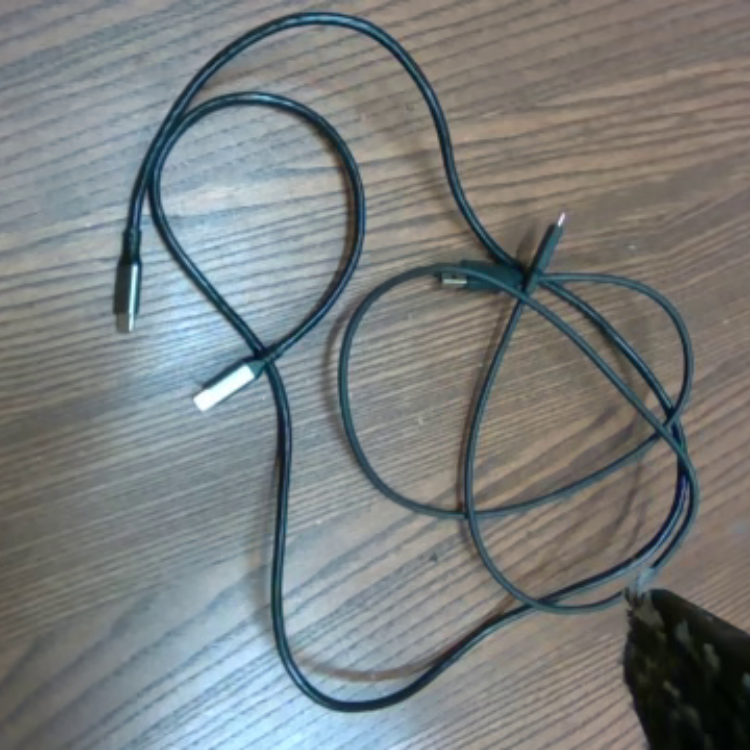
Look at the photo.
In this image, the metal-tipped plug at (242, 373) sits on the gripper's left.
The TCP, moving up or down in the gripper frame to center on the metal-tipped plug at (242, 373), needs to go 2.3 inches down.
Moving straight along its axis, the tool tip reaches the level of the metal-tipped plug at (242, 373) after 7.8 inches.
